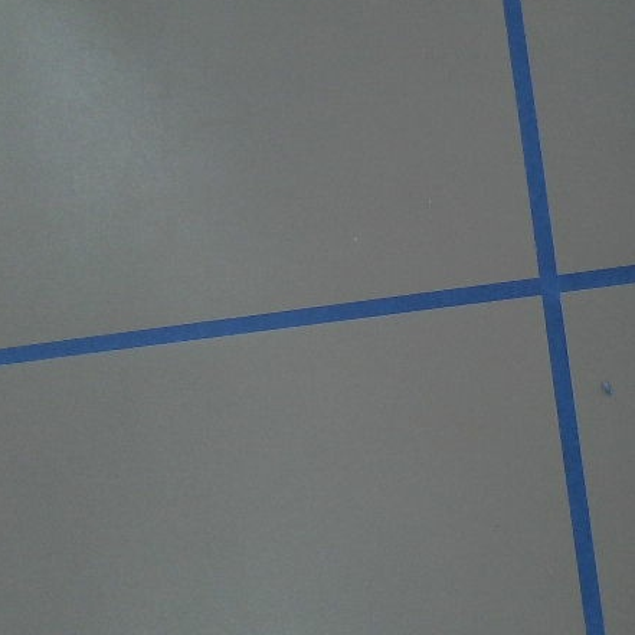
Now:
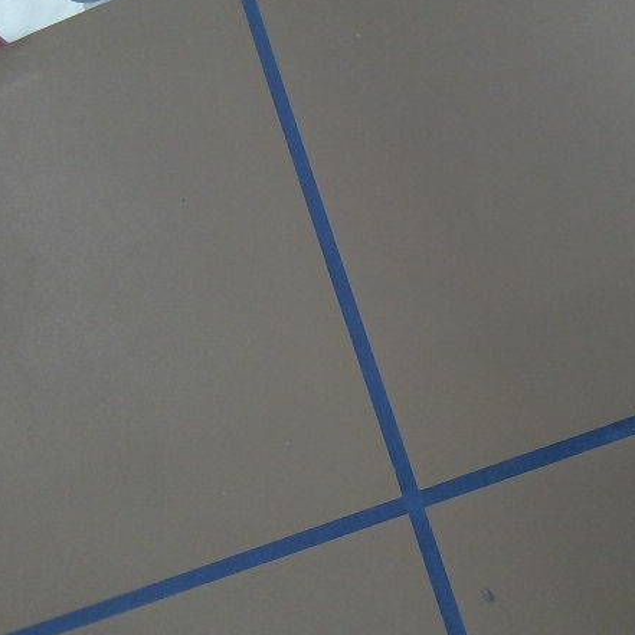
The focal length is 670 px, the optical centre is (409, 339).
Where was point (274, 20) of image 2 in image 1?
out of view
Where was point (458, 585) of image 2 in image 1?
[578, 372]
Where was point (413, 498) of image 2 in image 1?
[550, 281]
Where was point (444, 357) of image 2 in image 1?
[613, 145]
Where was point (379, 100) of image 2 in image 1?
out of view
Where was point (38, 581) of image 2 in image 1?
[152, 288]
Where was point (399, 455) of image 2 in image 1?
[544, 236]
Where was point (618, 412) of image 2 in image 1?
out of view
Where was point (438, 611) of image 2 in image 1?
[552, 393]
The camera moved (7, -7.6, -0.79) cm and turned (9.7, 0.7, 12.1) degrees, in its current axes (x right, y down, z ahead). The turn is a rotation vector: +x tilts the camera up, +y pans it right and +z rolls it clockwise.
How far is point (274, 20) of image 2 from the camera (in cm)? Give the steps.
Same point in image 1: out of view, so can't triangulate
Estimated depth: about 45.9 cm
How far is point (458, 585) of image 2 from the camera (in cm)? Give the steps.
Same point in image 1: (578, 372)
Lens distortion: small
Without the rotation = (578, 372) rotated by (-9.7, -0.7, -12.1) degrees = (588, 450)
Parallax in y = 450 - 585 = -135 px
Pixels from centre = 450 - 339 = 111 px
Depth = (focal length * move down - pixels from centre * move ahead) / parallax = (670 * (-7.6) - 111 * (-0.79)) / (-135) = (-5092 - (-87.69)) / (-135) = -5004.31 / (-135) = 37.1 cm
